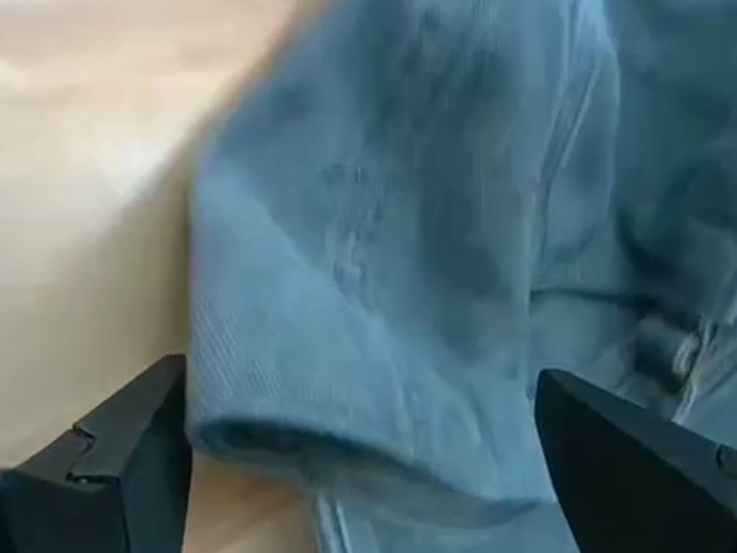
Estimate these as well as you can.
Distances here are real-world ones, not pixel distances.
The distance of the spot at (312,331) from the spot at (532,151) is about 0.077 metres.
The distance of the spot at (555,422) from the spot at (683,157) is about 0.116 metres.
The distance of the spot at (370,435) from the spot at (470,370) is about 0.043 metres.
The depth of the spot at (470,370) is 0.147 metres.
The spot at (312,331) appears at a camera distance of 0.112 metres.
